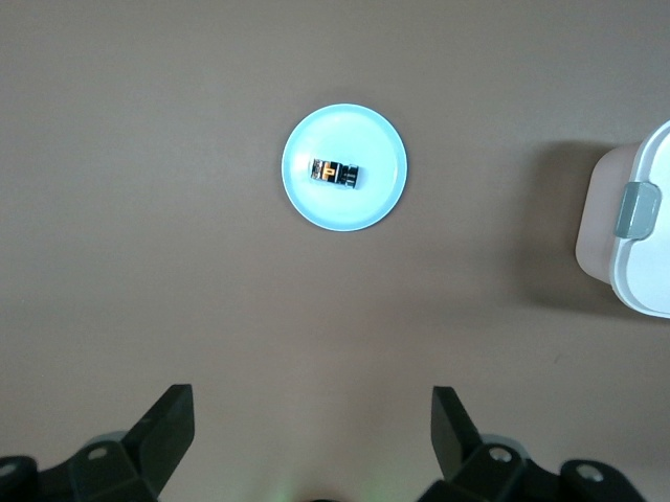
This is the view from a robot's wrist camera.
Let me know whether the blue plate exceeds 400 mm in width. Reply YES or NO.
NO
